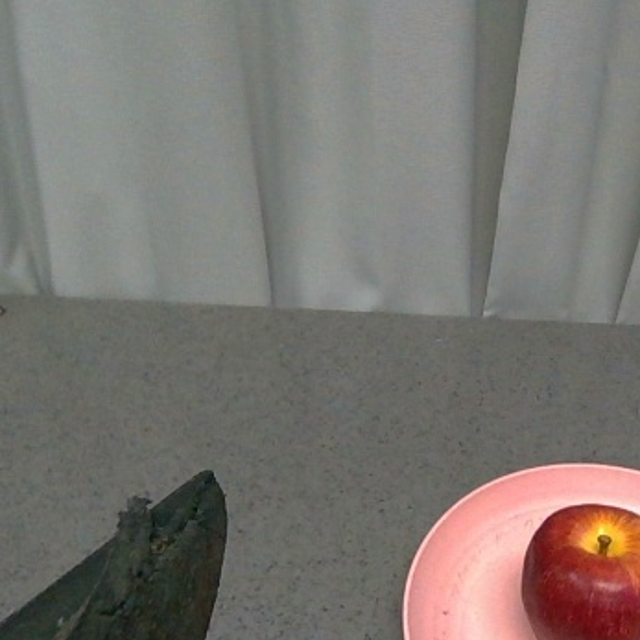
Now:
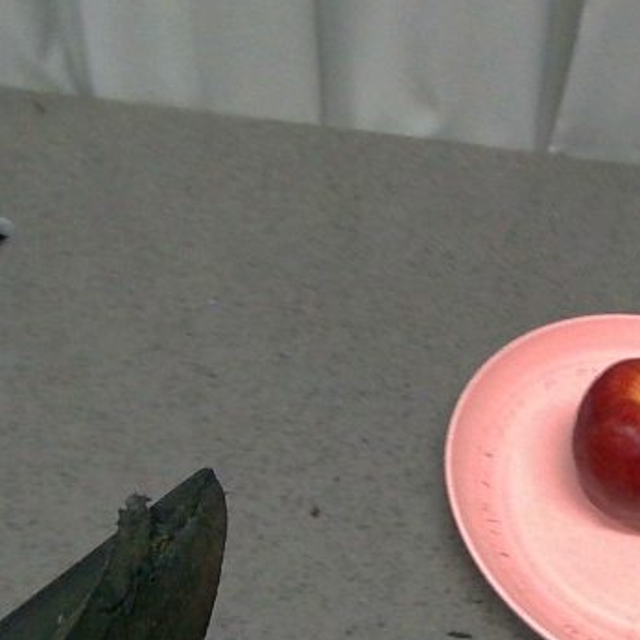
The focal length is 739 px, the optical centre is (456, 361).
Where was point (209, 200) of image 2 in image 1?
[166, 385]
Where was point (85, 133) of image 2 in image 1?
[46, 330]
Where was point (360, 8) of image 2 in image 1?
[302, 203]
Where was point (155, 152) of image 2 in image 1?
[114, 343]
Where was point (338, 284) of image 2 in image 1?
[292, 457]
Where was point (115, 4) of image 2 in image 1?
[76, 214]
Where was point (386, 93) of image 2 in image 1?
[330, 274]
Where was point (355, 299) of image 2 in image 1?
[309, 470]
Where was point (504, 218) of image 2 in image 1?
[446, 381]
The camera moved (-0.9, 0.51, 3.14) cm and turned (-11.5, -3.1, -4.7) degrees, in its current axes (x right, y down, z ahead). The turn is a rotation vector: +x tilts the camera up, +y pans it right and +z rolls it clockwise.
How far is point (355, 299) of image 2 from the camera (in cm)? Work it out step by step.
Match in image 1: (309, 470)
Lens distortion: small
With the camera's turn undone = (309, 470) rotated by (11.5, 3.1, 4.7) degrees = (349, 310)
Disparity in y = 310 - 299 = 11 px
Pixels from centre = 310 - 361 = -51 px
Depth = (focal length * move down - pixels from centre * move ahead) / disparity = (739 * 0.51 - (-51) * 3.14) / 11 = (376.89 - (-160.14)) / 11 = 537.03 / 11 = 48.8 cm
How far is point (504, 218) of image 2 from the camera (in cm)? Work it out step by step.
Match in image 1: (446, 381)
Lens distortion: small
With the camera's turn undone = (446, 381) rotated by (11.5, 3.1, 4.7) degrees = (491, 232)
Disparity in y = 232 - 218 = 14 px
Pixels from centre = 232 - 361 = -129 px
Depth = (focal length * move down - pixels from centre * move ahead) / disparity = (739 * 0.51 - (-129) * 3.14) / 14 = (376.89 - (-405.06)) / 14 = 781.95 / 14 = 55.9 cm
